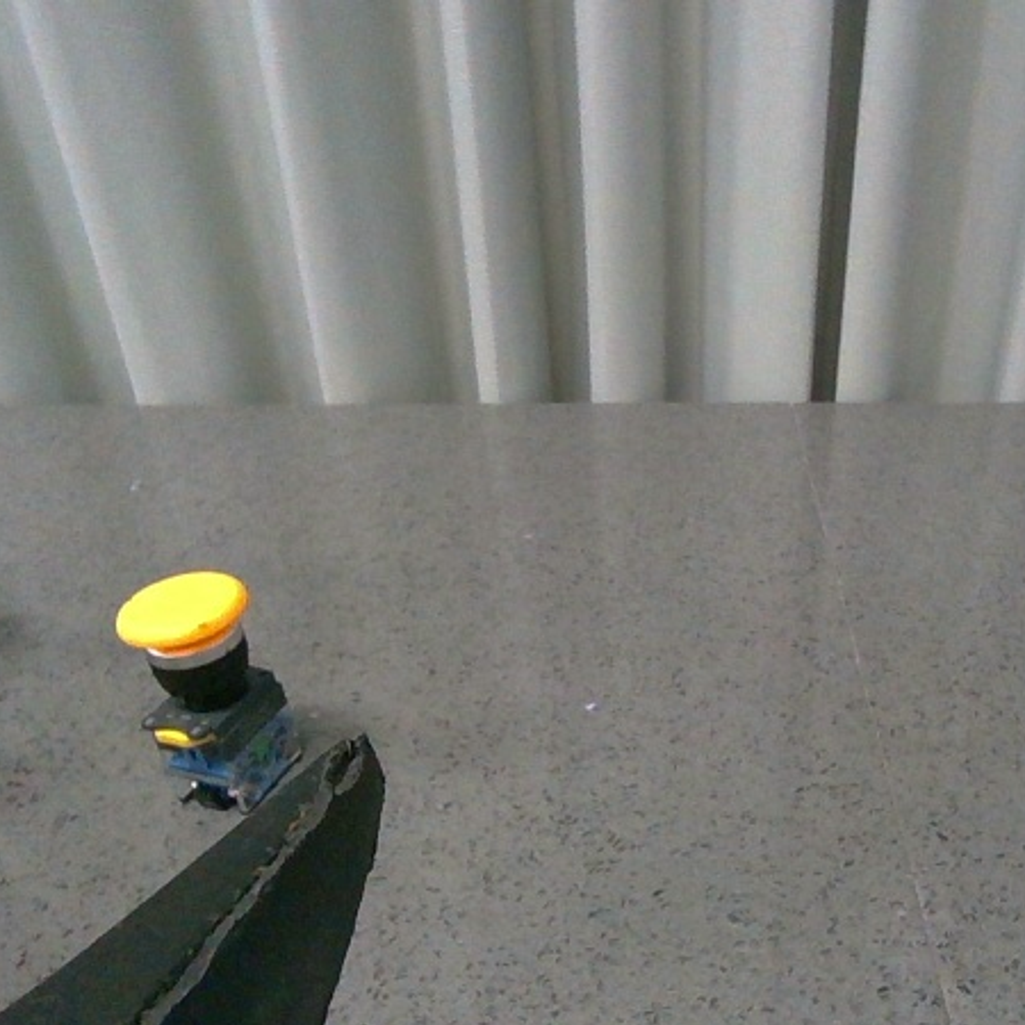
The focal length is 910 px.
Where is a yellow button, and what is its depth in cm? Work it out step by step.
Position in the image: (176, 616)
Edges: (119, 613), (242, 613)
Span in pixels = 242 - 119 = 123 px
True span ≈ 3.8 cm
Depth = focal length · true span / span in pixels = 910 · 3.8 / 123 = 28.1 cm
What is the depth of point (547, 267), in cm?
64.6
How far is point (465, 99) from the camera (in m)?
0.564
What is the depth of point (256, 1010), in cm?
7.4
